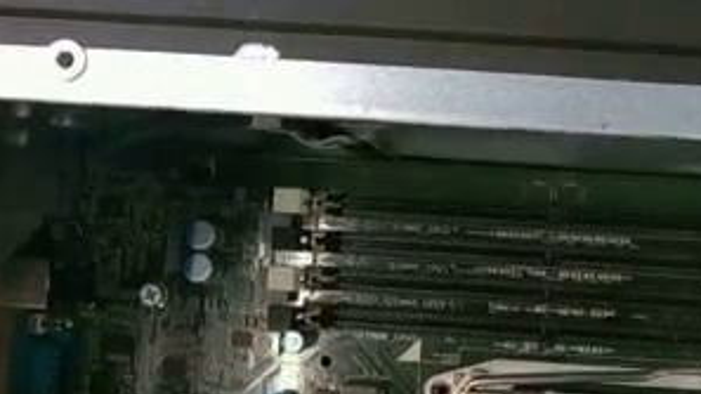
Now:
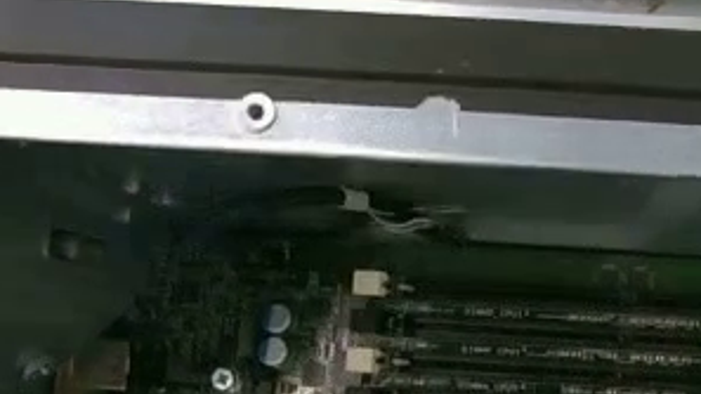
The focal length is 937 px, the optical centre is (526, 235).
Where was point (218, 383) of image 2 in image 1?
[146, 299]
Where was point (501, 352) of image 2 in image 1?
[429, 269]
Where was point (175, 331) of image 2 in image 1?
[102, 247]
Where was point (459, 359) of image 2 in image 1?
[385, 276]
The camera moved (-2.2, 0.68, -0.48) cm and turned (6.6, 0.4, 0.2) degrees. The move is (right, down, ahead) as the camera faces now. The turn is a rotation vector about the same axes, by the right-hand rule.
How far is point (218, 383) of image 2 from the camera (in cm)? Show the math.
In image 1: (146, 299)
Lens distortion: small
With the camera's turn undone = (146, 299) rotated by (-6.6, -0.4, -0.2) degrees = (133, 411)
Parallax in x = 133 - 218 = -85 px
Pixels from centre = 133 - 526 = -393 px
Depth = (focal length * move right - pixels from centre * move ahead) / parallax = (937 * (-2.2) - (-393) * (-0.48)) / (-85) = (-2061.4 - 188.64) / (-85) = -2250.04 / (-85) = 26.5 cm
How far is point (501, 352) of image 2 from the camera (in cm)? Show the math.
In image 1: (429, 269)
Lens distortion: small
With the camera's turn undone = (429, 269) rotated by (-6.6, -0.4, -0.2) degrees = (422, 378)
Parallax in x = 422 - 501 = -79 px
Pixels from centre = 422 - 526 = -104 px
Depth = (focal length * move right - pixels from centre * move ahead) / parallax = (937 * (-2.2) - (-104) * (-0.48)) / (-79) = (-2061.4 - 49.92) / (-79) = -2111.32 / (-79) = 26.7 cm
